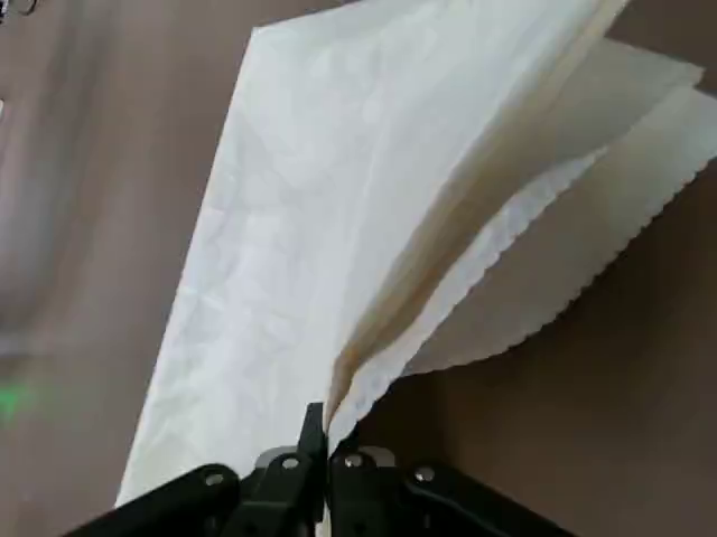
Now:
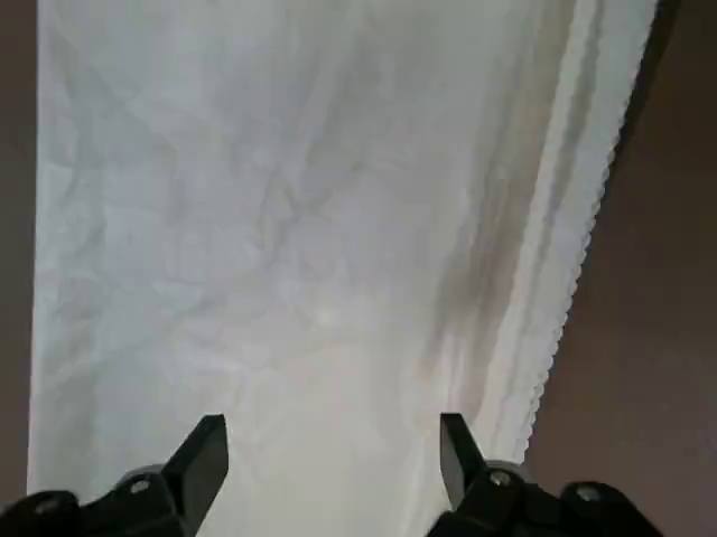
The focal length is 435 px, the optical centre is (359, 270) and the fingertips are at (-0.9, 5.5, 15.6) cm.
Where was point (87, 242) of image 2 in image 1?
[224, 274]
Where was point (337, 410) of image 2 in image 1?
out of view
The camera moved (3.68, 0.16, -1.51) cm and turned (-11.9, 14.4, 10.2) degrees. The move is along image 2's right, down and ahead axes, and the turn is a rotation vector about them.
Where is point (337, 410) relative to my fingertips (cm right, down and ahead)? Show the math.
Same point in image 1: out of view, so can't triangulate
Estimated depth ≈ 24.4 cm
Right of the camera = (x - centre x) * depth / focal length = (337 - 359) * 24.4 / 435 = -1.2 cm
Down from the camera = (y - centre y) * depth / focal length = (410 - 270) * 24.4 / 435 = 7.9 cm
From the fingertips = (right, down, depth) - fingertips = (-1.2, 7.9, 24.4) - (-0.9, 5.5, 15.6) = (-0.3, 2.4, 8.8) cm
Between the fingers? no
